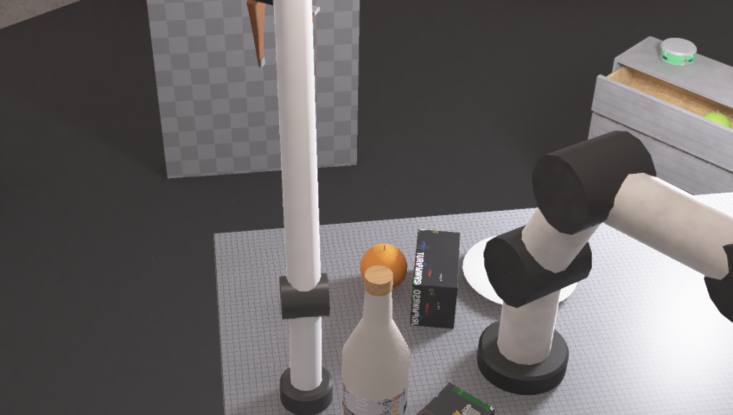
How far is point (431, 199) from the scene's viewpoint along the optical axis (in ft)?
9.505

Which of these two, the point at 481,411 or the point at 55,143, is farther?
the point at 55,143

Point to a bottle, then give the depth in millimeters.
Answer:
(375, 354), 1114 millimeters

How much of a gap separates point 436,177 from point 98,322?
3.464ft

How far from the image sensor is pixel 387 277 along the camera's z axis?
107.8 cm

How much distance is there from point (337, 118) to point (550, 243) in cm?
176.4

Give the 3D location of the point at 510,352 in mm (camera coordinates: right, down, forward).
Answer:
(189, 190, 1349)

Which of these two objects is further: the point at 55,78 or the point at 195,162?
the point at 55,78

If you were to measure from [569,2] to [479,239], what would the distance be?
2.546 meters

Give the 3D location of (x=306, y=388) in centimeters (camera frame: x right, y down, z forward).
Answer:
(-7.6, 23.0, 130.4)

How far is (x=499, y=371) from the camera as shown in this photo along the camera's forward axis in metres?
1.344

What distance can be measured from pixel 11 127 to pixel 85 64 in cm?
42.7

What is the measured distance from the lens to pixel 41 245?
2.698 metres

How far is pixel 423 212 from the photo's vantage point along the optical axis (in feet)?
9.342

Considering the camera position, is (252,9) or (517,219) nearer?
(252,9)

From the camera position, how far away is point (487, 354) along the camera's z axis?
1365mm

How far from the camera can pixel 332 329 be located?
1447 mm

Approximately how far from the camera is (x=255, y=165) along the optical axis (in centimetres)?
296.6
